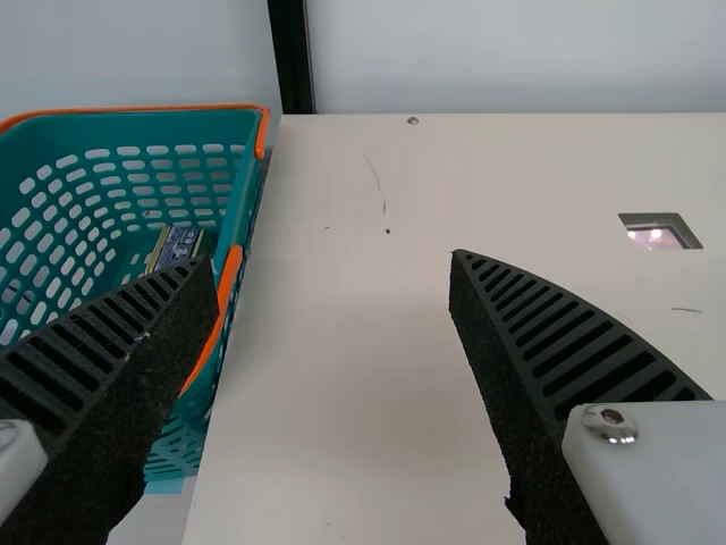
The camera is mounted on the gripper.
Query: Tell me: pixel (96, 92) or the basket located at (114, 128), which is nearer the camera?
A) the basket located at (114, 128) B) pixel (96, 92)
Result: A) the basket located at (114, 128)
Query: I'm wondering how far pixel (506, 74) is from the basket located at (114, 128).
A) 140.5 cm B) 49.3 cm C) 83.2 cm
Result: B) 49.3 cm
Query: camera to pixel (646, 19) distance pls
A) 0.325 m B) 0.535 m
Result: B) 0.535 m
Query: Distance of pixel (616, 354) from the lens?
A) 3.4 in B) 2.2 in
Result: A) 3.4 in
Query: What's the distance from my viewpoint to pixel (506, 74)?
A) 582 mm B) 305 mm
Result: A) 582 mm
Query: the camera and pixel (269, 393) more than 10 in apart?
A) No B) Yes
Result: B) Yes
